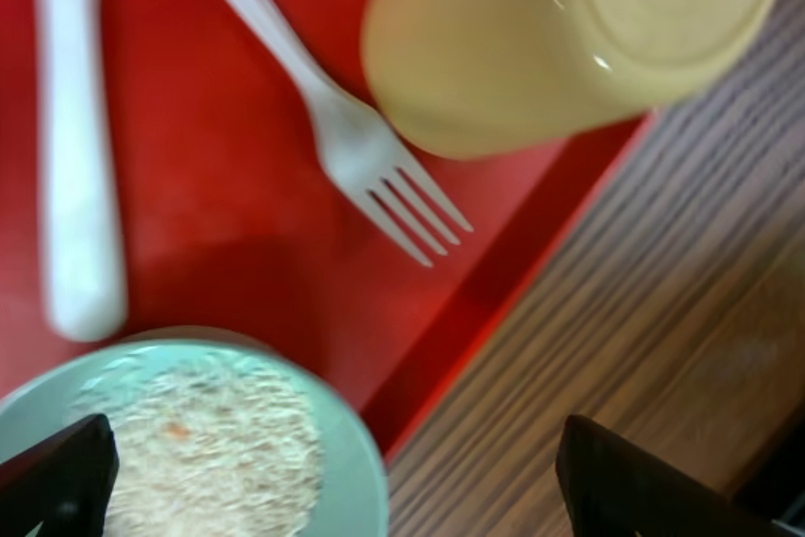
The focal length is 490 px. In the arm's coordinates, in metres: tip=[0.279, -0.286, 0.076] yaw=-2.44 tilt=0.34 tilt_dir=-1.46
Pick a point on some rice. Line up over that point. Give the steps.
Rice: at (217, 439)
Where the gripper would land: (294, 319)
Error right in the picture ≈ -0.028 m
Error up in the picture ≈ -0.039 m
Picture right, in the arm's axes = (cos(yaw), sin(yaw)) = (cos(-2.44), sin(-2.44)) = (-0.764, -0.645)
Picture up, in the arm's axes = (-sin(yaw), cos(yaw)) = (0.645, -0.764)
Move = error right × picture right + error up × picture up = -0.028 × (-0.764, -0.645) + (-0.039) × (0.645, -0.764) = (-0.004, 0.048) m
Target = tip + move = (0.279, -0.286) + (-0.004, 0.048) = (0.275, -0.238) m
Distance to move = √((-0.004)² + 0.048²) = 0.048 m
Lined up before the move (within 0.02 m)? 0.048 ≥ 0.02, so no
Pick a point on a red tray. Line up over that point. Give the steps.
Red tray: at (261, 262)
Where the gripper would land: (294, 319)
Error right in the picture ≈ -0.012 m
Error up in the picture ≈ 0.020 m
Picture right, in the arm's axes = (cos(yaw), sin(yaw)) = (cos(-2.44), sin(-2.44)) = (-0.764, -0.645)
Picture up, in the arm's axes = (-sin(yaw), cos(yaw)) = (0.645, -0.764)
Move = error right × picture right + error up × picture up = -0.012 × (-0.764, -0.645) + 0.020 × (0.645, -0.764) = (0.022, -0.008) m
Target = tip + move = (0.279, -0.286) + (0.022, -0.008) = (0.301, -0.294) m
Distance to move = √(0.022² + (-0.008)²) = 0.023 m
Lined up before the move (within 0.02 m)? 0.023 ≥ 0.02, so no
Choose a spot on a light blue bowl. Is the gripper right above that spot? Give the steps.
Light blue bowl: at (26, 416)
Where the gripper would land: (294, 319)
Error right in the picture ≈ -0.080 m
Error up in the picture ≈ -0.019 m
Picture right, in the arm's axes = (cos(yaw), sin(yaw)) = (cos(-2.44), sin(-2.44)) = (-0.764, -0.645)
Picture up, in the arm's axes = (-sin(yaw), cos(yaw)) = (0.645, -0.764)
Move = error right × picture right + error up × picture up = -0.080 × (-0.764, -0.645) + (-0.019) × (0.645, -0.764) = (0.049, 0.066) m
Target = tip + move = (0.279, -0.286) + (0.049, 0.066) = (0.328, -0.220) m
Distance to move = √(0.049² + 0.066²) = 0.082 m
Lined up (within 0.02 m)? 0.082 ≥ 0.02, so no
